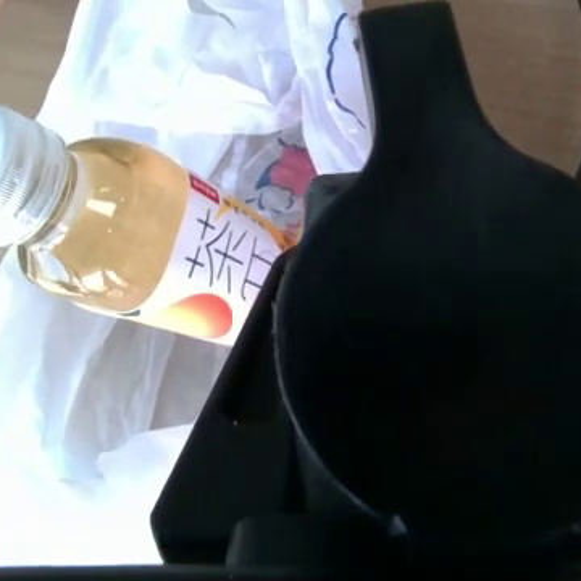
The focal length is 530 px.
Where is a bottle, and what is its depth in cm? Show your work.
Pixel: (123, 226)
Edges: (62, 296), (138, 143)
Size in the image = √((138 - 62)² + (296 - 143)²) = 171 px
Actual size ≈ 6.1 cm
Distance from the camera = focal length × actual size / size in the image = 530 × 6.1 / 171 = 18.9 cm
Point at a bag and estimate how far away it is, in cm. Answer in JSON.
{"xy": [75, 422], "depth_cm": 33.2}
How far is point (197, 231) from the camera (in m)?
0.195
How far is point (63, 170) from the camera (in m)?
0.164
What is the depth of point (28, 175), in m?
0.155
